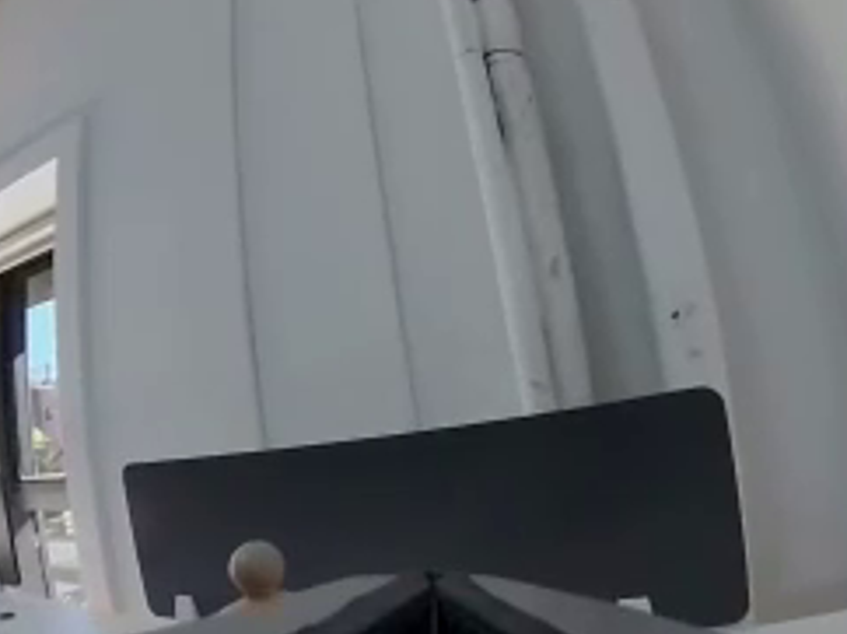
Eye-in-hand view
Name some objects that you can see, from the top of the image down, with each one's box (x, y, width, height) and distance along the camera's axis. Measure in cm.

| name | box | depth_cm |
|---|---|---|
| black desk divider panel | [122, 389, 627, 238] | 47.8 |
| round wooden knob | [228, 539, 59, 67] | 20.9 |

